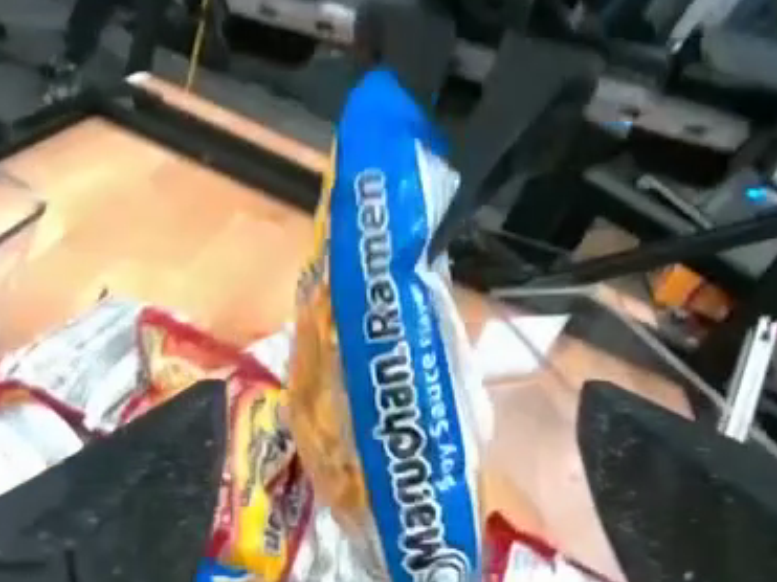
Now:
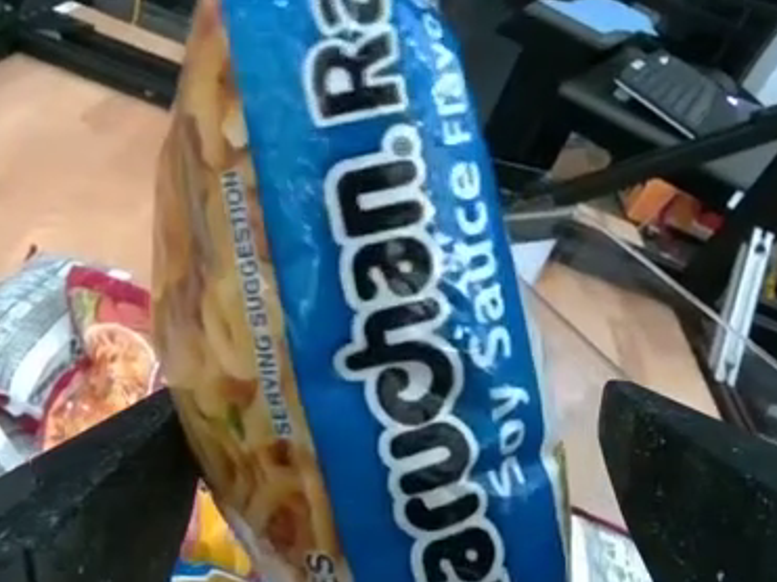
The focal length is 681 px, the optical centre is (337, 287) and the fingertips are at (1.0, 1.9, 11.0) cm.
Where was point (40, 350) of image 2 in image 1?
[113, 376]
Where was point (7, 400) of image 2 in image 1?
[84, 416]
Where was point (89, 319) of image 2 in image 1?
[156, 353]
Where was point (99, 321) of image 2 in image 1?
[164, 355]
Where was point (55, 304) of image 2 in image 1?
[127, 338]
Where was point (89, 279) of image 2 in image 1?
[156, 319]
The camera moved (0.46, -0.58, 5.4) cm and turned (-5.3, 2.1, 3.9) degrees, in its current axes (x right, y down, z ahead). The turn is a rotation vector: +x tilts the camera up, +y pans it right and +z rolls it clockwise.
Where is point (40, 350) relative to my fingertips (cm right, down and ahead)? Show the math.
Match in image 1: (113, 376)
Lens distortion: small
With the camera's turn undone = (113, 376) rotated by (5.3, -2.1, -3.9) degrees = (92, 329)
Disparity in x = 92 - 40 = 52 px
Pixels from centre = 92 - 337 = -245 px
Depth = (focal length · move right - pixels from centre · move ahead) / disparity = (681 · 0.46 - (-245) · 5.4) / 52 = (313.26 - (-1323)) / 52 = 1636.26 / 52 = 31.5 cm
Right of the camera = (x - centre x) · depth / focal length = (40 - 337) · 31.5 / 681 = -13.7 cm
Down from the camera = (y - centre y) · depth / focal length = (350 - 287) · 31.5 / 681 = 2.9 cm
Offset = (right, down, depth) - fingertips = (-13.7, 2.9, 31.5) - (1.0, 1.9, 11.0) = (-14.7, 1.0, 20.5) cm
Between the fingers? no
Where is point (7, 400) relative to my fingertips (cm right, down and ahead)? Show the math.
Match in image 1: (84, 416)
Lens distortion: small
With the camera's turn undone = (84, 416) rotated by (5.3, -2.1, -3.9) degrees = (66, 371)
Disparity in x = 66 - 7 = 59 px
Pixels from centre = 66 - 337 = -271 px
Depth = (focal length · move right - pixels from centre · move ahead) / disparity = (681 · 0.46 - (-271) · 5.4) / 59 = (313.26 - (-1463.4)) / 59 = 1776.66 / 59 = 30.1 cm
Right of the camera ≈ -14.7 cm
Down from the camera ≈ 5.1 cm
Offset = (right, down, depth) - fingertips = (-14.7, 5.1, 30.1) - (1.0, 1.9, 11.0) = (-15.7, 3.2, 19.1) cm
Between the fingers? no
